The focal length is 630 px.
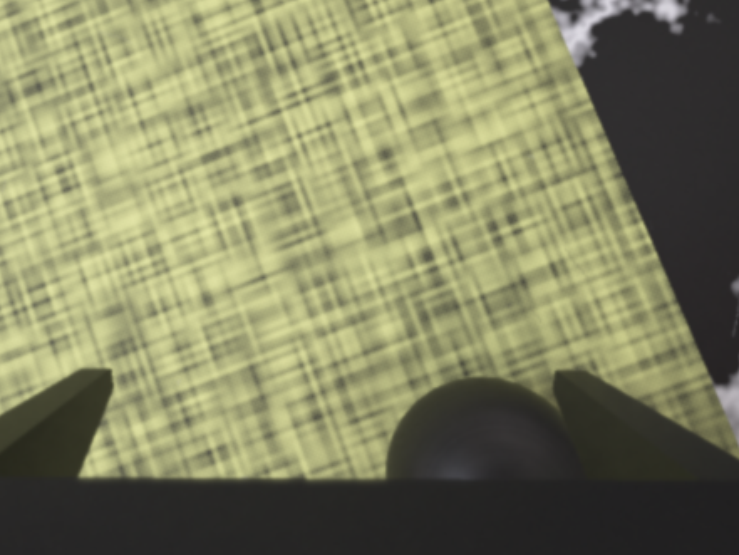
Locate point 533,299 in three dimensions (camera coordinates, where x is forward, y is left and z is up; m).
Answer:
(0.213, -0.054, -0.007)

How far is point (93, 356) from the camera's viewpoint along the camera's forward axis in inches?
8.38

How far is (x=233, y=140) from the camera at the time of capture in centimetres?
21.4

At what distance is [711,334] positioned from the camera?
214mm

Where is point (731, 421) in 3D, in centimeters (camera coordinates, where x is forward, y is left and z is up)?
(21.4, -11.5, -4.6)

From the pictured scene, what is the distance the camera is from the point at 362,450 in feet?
0.70

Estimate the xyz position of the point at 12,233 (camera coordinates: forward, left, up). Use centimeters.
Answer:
(21.3, 12.6, 1.5)

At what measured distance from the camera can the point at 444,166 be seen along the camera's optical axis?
213mm

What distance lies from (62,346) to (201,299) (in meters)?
0.05

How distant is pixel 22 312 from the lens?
0.21 meters

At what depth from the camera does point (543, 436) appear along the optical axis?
6.46 inches

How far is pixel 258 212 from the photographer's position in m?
0.21

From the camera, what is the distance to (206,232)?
0.700ft
